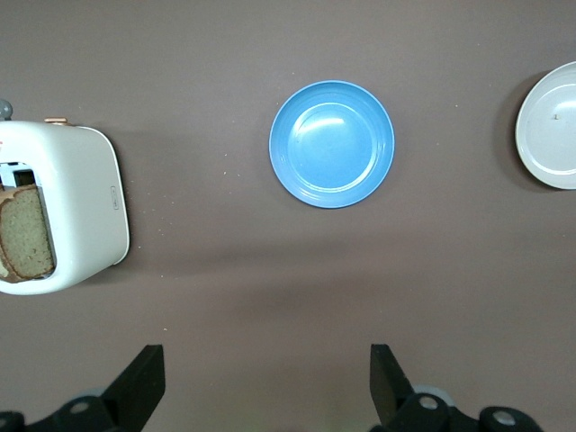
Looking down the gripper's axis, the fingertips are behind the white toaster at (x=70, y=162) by 295 millimetres.
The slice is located 398 millimetres from the end effector's fingertips.
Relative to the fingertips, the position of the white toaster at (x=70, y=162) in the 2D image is higher.
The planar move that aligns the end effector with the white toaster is 276 millimetres to the left and 111 millimetres up.
